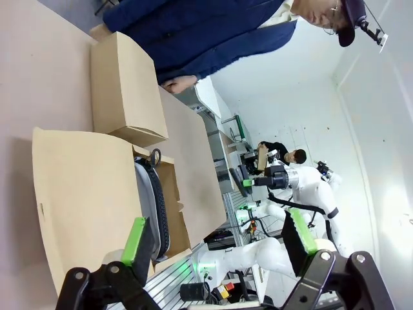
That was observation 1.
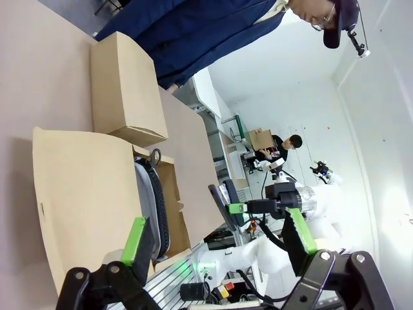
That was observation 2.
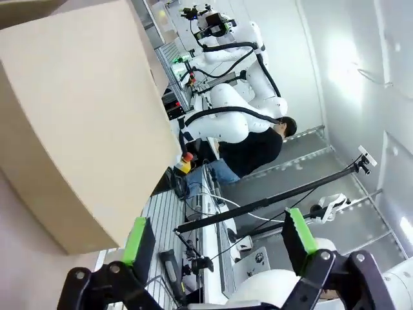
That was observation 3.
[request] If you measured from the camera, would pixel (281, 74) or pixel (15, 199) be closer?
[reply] Pixel (15, 199)
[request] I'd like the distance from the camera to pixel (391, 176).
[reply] 235.6cm
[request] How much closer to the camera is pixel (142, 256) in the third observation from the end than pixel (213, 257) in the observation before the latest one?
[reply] 92.6cm
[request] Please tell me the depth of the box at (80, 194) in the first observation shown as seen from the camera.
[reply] 28.9cm
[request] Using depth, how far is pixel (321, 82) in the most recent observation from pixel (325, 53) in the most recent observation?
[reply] 56.8cm
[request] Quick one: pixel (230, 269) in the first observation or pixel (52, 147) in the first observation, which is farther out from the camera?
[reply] Pixel (230, 269) in the first observation
